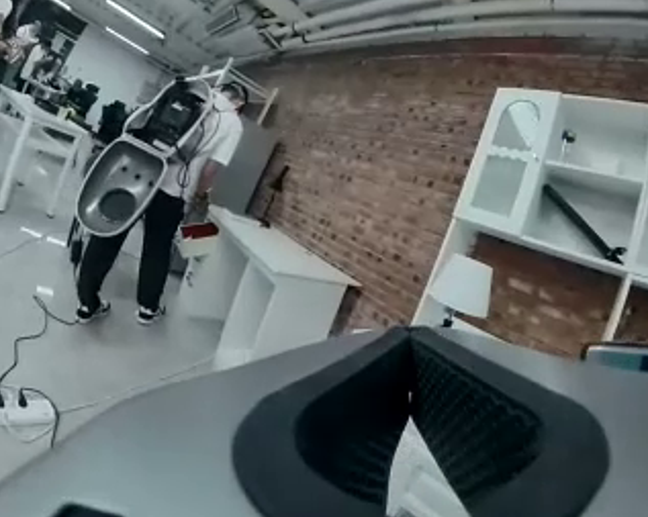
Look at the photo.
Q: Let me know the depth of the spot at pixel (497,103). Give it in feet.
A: 4 feet
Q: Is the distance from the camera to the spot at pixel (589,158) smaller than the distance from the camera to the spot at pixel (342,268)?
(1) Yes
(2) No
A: 1
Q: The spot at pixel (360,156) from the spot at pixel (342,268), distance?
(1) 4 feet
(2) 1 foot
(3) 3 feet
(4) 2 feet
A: 3
